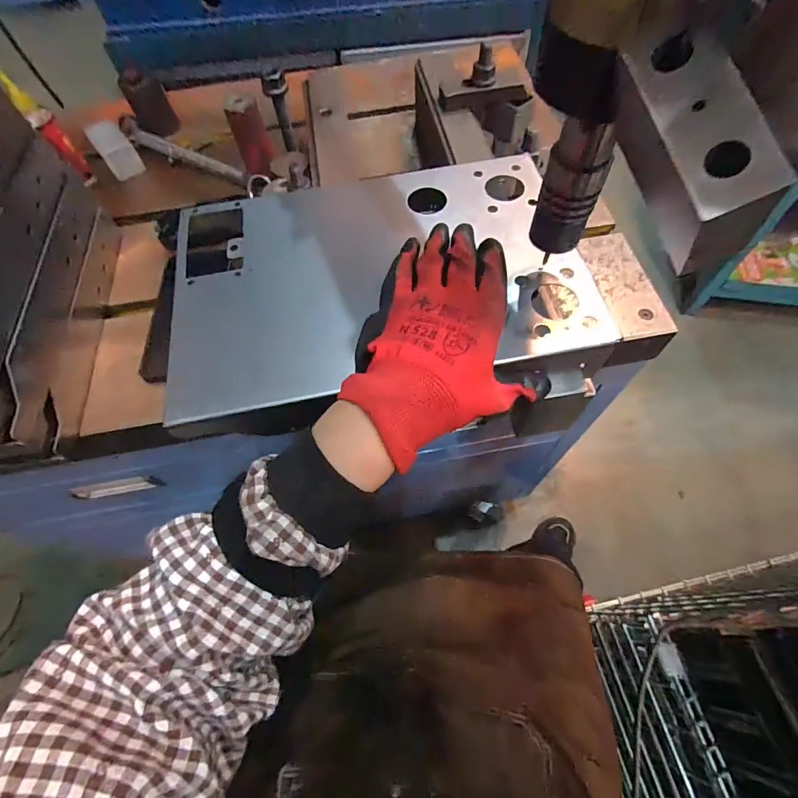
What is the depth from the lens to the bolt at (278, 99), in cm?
47.2
